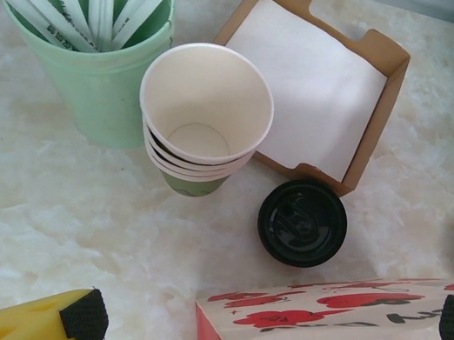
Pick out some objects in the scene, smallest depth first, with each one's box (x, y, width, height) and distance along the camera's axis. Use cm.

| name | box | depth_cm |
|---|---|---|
| white paper cup | [144, 125, 111, 47] | 23.1 |
| white paper cup | [140, 43, 134, 121] | 29.7 |
| green paper cup | [161, 170, 67, 27] | 30.9 |
| black plastic lid | [257, 180, 90, 88] | 36.4 |

